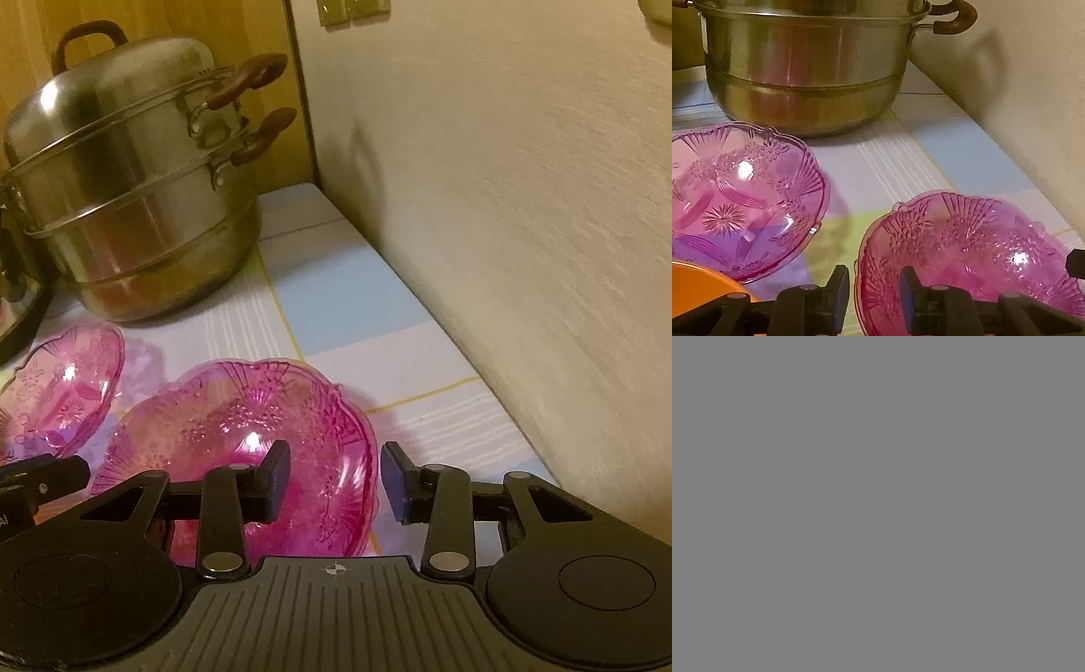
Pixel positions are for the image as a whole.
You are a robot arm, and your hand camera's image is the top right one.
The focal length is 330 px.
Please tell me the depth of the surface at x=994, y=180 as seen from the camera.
Maybe 38.1 centimeters.
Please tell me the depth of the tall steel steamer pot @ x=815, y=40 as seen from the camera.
Maybe 28.7 centimeters.
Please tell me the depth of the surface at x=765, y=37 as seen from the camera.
Maybe 27.9 centimeters.
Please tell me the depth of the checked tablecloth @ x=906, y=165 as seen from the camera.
Maybe 37.2 centimeters.
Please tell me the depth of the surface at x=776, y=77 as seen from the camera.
Maybe 30.4 centimeters.
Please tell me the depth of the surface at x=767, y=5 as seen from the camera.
Maybe 26.1 centimeters.
